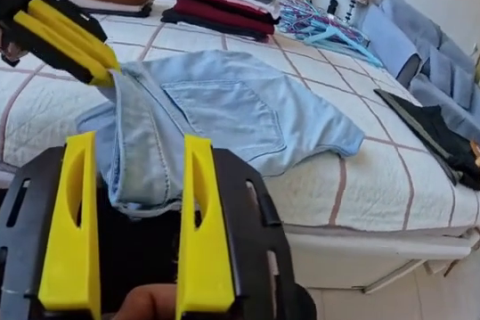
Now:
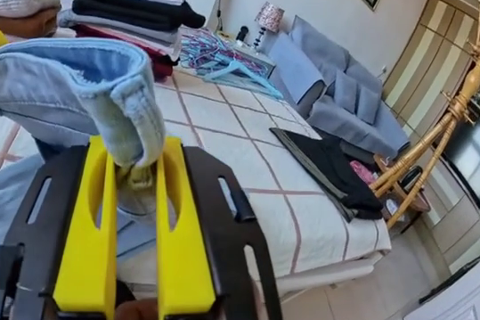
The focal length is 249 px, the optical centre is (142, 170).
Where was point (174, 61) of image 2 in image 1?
[275, 20]
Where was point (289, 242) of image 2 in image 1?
[404, 192]
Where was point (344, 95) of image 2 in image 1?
[439, 75]
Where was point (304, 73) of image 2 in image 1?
[399, 47]
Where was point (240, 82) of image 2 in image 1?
[338, 48]
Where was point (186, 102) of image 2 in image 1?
[291, 58]
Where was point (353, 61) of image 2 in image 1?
[445, 38]
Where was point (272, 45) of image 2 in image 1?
[363, 19]
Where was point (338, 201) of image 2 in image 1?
[444, 161]
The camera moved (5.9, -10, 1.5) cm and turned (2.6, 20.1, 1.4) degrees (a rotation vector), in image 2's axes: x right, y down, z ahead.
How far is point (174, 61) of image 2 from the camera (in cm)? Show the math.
Match in image 1: (275, 20)
Lens distortion: too large to triangulate
Depth by eye ≈ 73.7 cm
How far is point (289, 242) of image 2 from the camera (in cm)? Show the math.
Match in image 1: (404, 192)
Lens distortion: too large to triangulate
Depth by eye ≈ 45.7 cm
